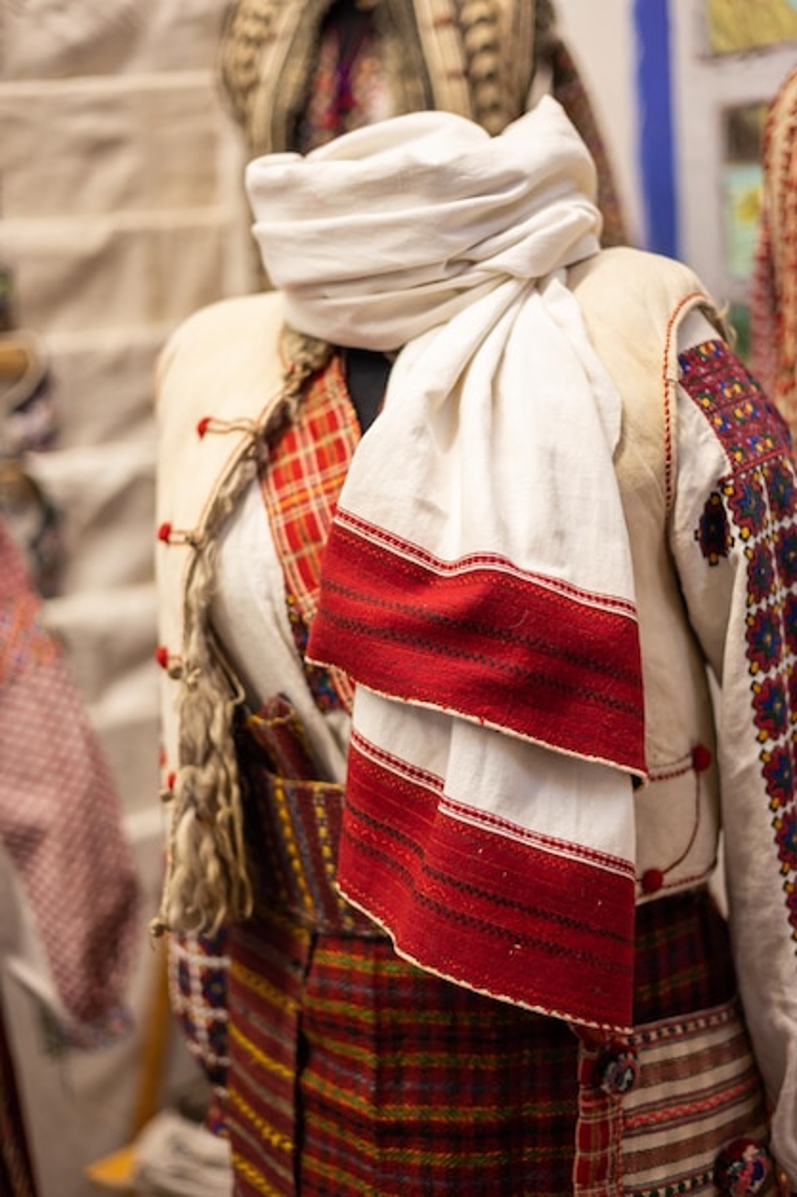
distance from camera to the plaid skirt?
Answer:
About 1.57 metres.
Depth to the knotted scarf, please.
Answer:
About 1.46 metres.
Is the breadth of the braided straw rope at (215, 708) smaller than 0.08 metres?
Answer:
Yes.
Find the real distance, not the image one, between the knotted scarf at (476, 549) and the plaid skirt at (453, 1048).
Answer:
About 0.35 metres.
